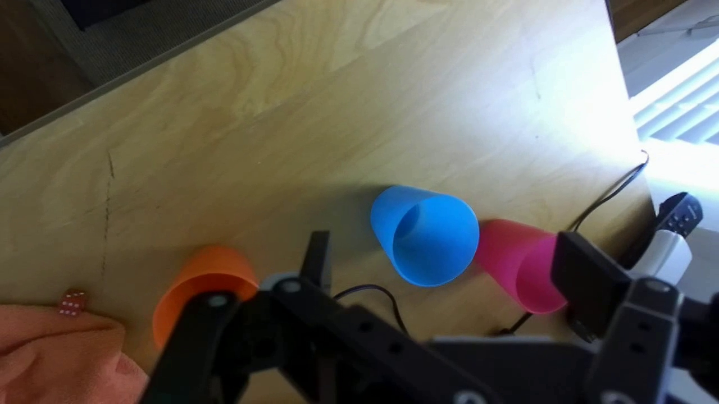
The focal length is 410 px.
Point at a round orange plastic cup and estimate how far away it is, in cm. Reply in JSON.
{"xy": [218, 270], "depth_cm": 29.2}
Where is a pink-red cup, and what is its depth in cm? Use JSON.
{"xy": [515, 250], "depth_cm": 36.7}
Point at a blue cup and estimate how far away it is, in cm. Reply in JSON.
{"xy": [425, 225], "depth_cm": 40.1}
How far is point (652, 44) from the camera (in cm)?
126.1
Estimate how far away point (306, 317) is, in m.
0.10
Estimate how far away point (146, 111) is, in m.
0.31
